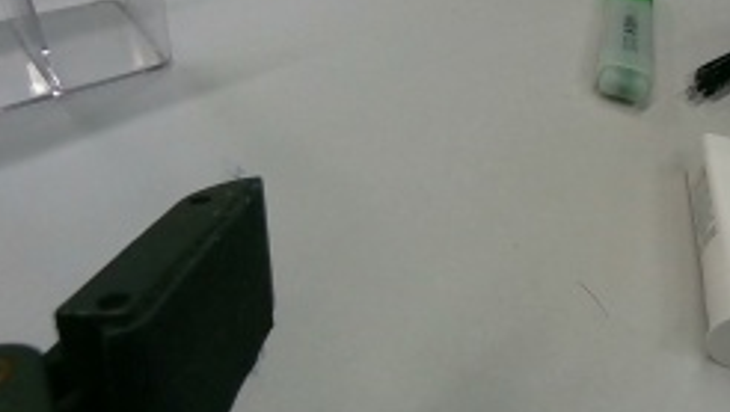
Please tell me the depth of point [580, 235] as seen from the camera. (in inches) 8.4 in.
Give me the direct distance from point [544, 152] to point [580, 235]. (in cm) My estimate is 4.3 cm.
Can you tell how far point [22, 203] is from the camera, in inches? About 8.2 in from the camera.
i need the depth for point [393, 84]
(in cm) I'd estimate 26.6 cm.
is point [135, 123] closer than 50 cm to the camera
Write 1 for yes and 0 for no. 1
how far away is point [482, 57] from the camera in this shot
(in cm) Point [482, 57] sits about 28.5 cm away.
